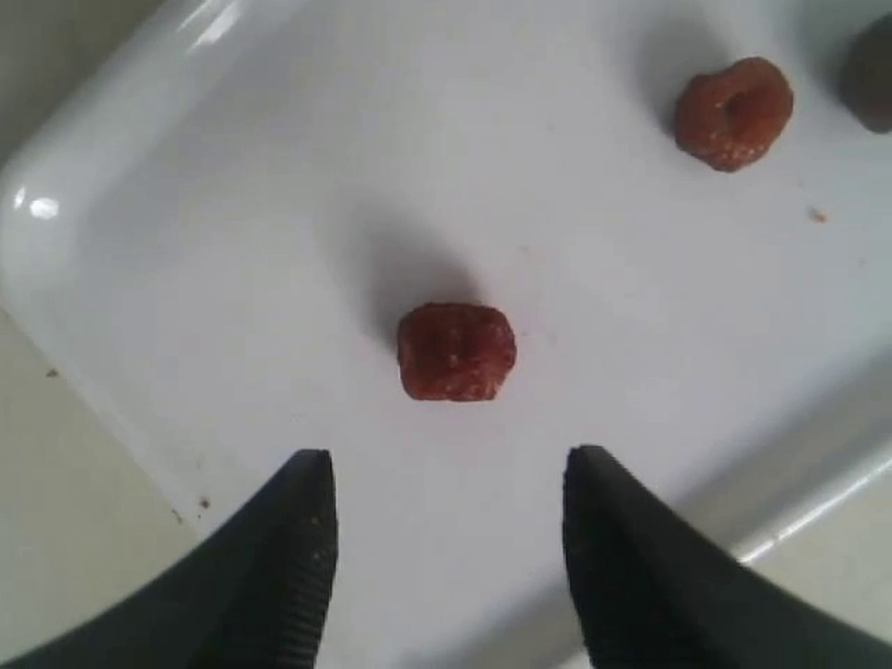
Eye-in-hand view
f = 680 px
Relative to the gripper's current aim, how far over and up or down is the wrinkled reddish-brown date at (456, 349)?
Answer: right: 2 mm; up: 10 mm
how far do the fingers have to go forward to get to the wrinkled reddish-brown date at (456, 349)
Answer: approx. 42 mm
